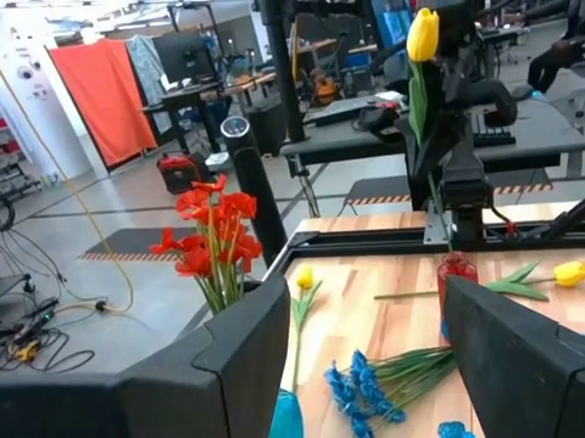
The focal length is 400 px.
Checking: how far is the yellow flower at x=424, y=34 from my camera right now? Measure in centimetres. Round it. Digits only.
39
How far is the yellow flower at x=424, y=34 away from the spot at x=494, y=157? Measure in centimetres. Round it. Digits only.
65
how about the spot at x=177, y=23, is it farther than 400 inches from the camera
no
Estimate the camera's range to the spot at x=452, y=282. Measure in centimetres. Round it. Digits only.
10
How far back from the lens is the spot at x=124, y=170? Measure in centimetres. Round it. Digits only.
562
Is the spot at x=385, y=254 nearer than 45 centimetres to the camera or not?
no
